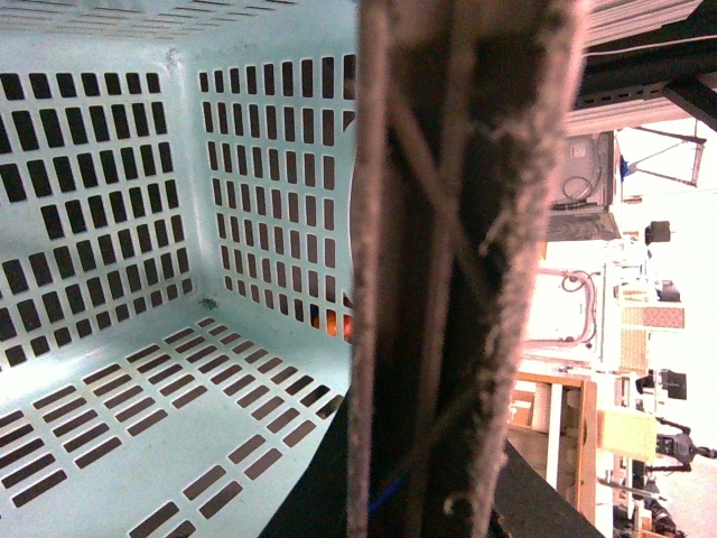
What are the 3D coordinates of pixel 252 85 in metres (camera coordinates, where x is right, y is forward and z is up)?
(-0.067, 0.282, 0.119)

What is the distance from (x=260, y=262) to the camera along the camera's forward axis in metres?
0.33

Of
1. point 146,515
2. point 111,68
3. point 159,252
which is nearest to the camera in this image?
point 146,515

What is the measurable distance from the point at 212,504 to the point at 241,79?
251 mm

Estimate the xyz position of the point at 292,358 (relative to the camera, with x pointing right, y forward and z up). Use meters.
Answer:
(-0.048, 0.331, -0.062)

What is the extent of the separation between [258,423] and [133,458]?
0.235 ft

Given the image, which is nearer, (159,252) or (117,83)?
(117,83)

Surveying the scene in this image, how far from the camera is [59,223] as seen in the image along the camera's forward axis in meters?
0.28

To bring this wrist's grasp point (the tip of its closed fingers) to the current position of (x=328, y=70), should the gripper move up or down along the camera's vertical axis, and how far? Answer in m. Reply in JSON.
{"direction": "up", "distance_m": 0.135}

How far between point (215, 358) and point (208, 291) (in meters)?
0.06

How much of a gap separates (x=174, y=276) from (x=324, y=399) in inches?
6.17

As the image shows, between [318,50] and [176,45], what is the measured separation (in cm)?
10.8

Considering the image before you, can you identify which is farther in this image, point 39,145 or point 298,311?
point 298,311

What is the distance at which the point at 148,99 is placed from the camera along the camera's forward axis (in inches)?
11.69

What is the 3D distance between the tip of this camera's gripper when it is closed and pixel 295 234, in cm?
21.5

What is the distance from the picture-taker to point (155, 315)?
1.134 ft

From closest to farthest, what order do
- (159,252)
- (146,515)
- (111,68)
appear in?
(146,515) → (111,68) → (159,252)

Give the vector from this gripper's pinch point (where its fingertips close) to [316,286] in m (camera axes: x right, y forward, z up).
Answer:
(-0.037, 0.206, 0.013)

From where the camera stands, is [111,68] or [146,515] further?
[111,68]

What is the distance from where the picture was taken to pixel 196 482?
0.24 m

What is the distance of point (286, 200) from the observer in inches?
11.78

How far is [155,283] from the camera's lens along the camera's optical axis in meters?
0.34

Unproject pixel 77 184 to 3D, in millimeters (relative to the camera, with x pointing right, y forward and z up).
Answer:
(-176, 278, 56)

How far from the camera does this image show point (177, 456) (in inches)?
10.07

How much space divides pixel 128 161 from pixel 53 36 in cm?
7.9

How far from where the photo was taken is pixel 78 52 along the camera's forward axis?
0.26 metres
